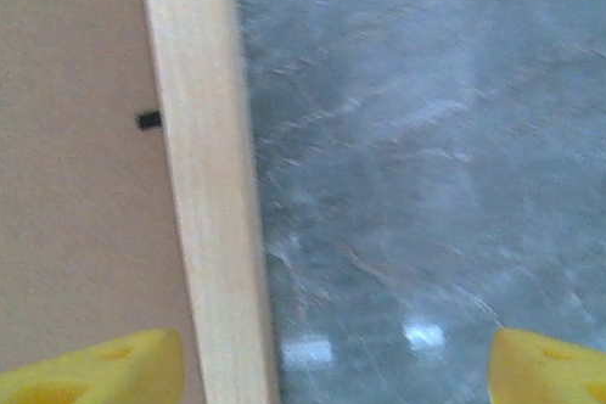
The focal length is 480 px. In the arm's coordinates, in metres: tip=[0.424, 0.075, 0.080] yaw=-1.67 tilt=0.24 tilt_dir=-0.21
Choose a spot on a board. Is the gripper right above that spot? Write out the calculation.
Board: pixel (37, 153)
Going straight down, the gripper lands at: (329, 239)
Offset right in the picture: about -0.088 m
Offset up in the picture: about 0.029 m
Picture right, in the arm's axes = (cos(yaw), sin(yaw)) = (cos(-1.67), sin(-1.67)) = (-0.099, -0.995)
Picture up, in the arm's axes = (-sin(yaw), cos(yaw)) = (0.995, -0.099)
Move = offset right * picture right + offset up * picture up = -0.088 * (-0.099, -0.995) + 0.029 * (0.995, -0.099) = (0.038, 0.085) m
New position = tip + move = (0.424, 0.075) + (0.038, 0.085) = (0.462, 0.160) m
Distance to move = sqrt(0.038^2 + 0.085^2) = 0.093 m
Lined up (within 0.02 m)? 0.093 >= 0.02, so no
